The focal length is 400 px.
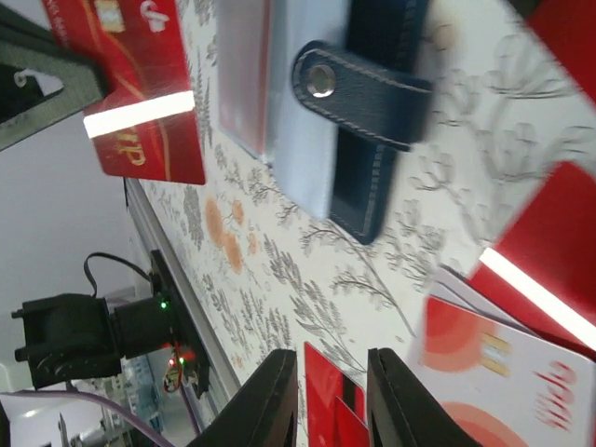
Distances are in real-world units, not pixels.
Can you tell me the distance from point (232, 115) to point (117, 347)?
0.325 metres

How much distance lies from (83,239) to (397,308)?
0.716m

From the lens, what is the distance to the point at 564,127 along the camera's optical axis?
0.289 feet

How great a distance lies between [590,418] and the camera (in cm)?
9.2

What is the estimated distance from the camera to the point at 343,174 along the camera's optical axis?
155mm

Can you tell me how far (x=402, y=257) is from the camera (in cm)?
14.4

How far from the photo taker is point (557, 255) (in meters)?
0.094

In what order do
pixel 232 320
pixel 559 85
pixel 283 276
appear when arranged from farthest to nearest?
pixel 232 320 > pixel 283 276 > pixel 559 85

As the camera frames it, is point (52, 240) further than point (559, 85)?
Yes

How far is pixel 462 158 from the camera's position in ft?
0.376

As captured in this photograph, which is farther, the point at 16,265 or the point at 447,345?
the point at 16,265

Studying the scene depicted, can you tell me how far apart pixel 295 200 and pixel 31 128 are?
4.69 inches

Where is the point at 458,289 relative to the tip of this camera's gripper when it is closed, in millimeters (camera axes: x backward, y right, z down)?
(-29, 42, -14)

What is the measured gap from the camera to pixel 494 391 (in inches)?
4.57

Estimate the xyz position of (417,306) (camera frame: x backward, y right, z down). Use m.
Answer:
(-0.142, 0.044, 0.030)

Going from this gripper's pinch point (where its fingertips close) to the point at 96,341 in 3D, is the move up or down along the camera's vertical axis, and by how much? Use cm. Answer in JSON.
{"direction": "down", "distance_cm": 8.3}

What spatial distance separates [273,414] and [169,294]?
44.8 cm

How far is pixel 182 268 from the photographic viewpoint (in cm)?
48.6

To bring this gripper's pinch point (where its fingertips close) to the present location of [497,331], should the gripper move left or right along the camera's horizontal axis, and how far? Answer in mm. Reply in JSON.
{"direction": "right", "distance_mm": 49}

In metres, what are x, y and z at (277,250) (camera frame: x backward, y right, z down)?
(-0.237, -0.011, 0.016)

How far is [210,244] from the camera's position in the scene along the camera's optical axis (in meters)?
0.352

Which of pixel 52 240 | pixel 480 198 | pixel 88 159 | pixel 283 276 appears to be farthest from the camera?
pixel 52 240

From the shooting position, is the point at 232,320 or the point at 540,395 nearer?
the point at 540,395

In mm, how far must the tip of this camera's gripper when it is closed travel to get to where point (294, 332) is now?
144

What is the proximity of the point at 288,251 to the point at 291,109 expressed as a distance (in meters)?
0.087

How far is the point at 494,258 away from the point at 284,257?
0.447 ft

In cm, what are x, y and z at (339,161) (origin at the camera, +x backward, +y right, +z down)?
(-15.5, 1.6, -2.4)
